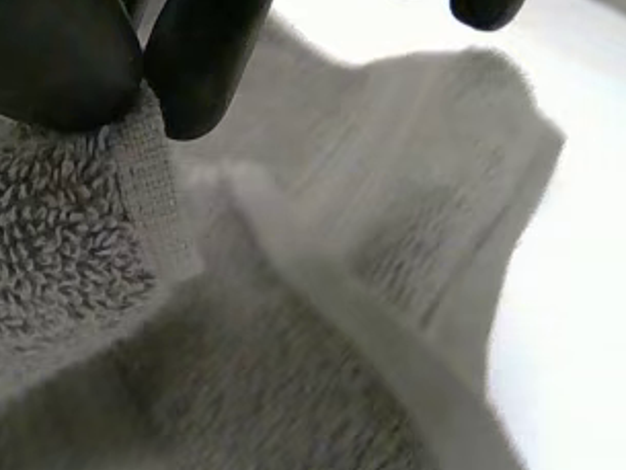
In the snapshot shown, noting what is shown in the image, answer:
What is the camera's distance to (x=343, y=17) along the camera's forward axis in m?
0.514

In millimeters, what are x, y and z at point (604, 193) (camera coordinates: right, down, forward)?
(147, -22, 445)

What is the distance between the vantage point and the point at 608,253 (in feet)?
1.336

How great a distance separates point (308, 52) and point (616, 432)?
0.249 m

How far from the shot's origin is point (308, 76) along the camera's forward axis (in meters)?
0.437

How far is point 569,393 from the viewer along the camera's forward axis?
33.4 cm

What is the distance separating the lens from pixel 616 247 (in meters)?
0.414

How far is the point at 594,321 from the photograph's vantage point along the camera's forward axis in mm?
369

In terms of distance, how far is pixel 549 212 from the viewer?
1.367ft

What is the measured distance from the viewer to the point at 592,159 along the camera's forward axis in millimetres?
470

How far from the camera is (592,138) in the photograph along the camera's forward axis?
19.26 inches

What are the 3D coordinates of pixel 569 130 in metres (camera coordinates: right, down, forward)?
(0.143, -0.060, 0.487)

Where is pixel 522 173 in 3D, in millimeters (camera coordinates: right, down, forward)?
(103, -32, 431)
